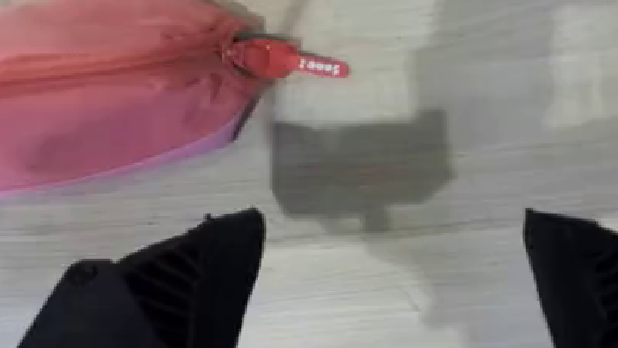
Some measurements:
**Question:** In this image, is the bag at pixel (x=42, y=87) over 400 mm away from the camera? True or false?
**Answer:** false

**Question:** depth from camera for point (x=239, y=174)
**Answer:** 318 mm

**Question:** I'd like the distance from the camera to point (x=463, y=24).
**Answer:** 284 mm

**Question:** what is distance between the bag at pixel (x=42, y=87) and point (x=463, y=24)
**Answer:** 193 mm

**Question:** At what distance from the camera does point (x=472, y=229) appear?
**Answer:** 309 mm

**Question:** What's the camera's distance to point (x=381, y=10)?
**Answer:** 288 mm

